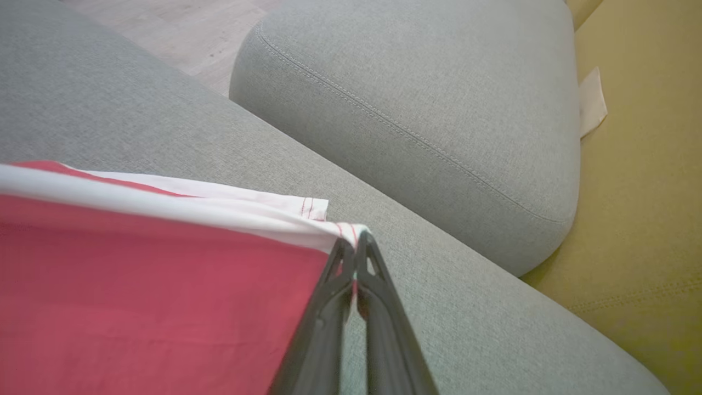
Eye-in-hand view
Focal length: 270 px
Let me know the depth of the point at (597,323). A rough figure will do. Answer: 0.34 m
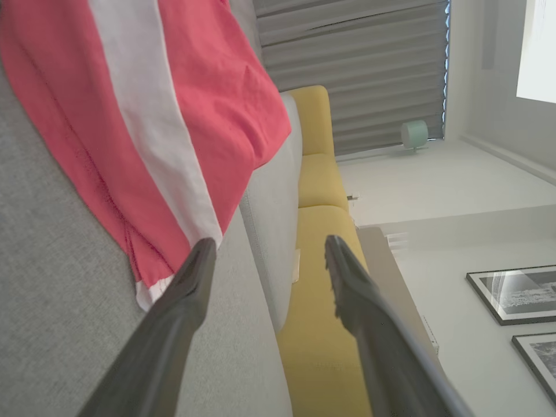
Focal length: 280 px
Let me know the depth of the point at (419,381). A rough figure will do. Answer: 0.05 m
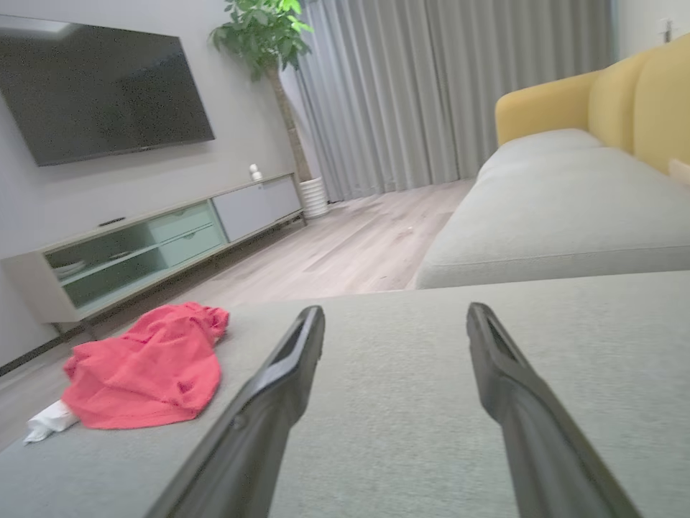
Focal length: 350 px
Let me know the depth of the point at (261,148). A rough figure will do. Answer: 3.59 m
